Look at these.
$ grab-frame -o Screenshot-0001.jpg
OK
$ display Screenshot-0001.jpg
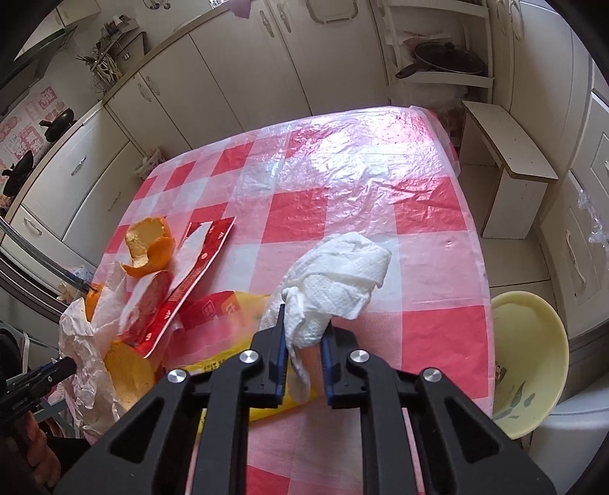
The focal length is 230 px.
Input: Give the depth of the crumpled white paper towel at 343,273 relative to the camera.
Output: about 100mm
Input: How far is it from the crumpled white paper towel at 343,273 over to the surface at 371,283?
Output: about 14mm
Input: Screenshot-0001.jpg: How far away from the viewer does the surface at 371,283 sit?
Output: about 102mm
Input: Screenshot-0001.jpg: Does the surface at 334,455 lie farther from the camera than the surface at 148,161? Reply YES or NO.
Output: NO
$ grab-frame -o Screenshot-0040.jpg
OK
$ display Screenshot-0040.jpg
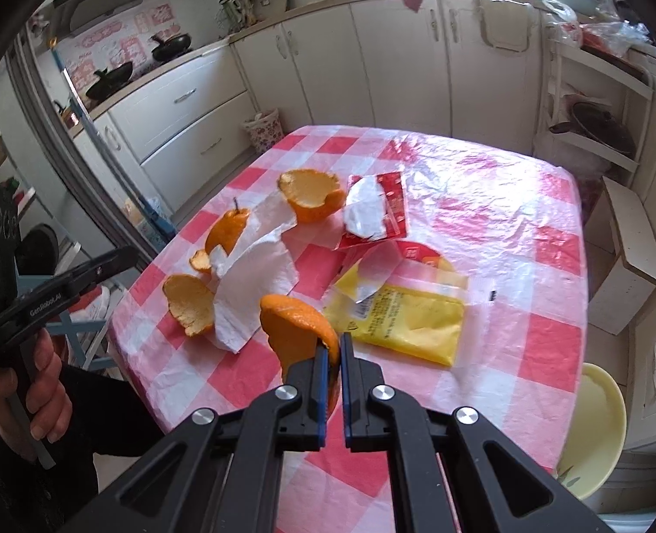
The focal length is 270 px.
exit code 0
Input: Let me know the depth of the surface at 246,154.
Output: about 1452mm
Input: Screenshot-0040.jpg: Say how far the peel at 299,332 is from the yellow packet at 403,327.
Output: about 102mm
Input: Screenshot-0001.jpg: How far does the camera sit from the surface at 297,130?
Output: about 273mm
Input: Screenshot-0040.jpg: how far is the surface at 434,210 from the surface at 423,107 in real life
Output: about 955mm
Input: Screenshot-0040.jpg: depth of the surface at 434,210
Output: about 261mm
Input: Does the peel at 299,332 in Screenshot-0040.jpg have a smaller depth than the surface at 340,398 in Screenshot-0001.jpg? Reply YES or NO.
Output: NO
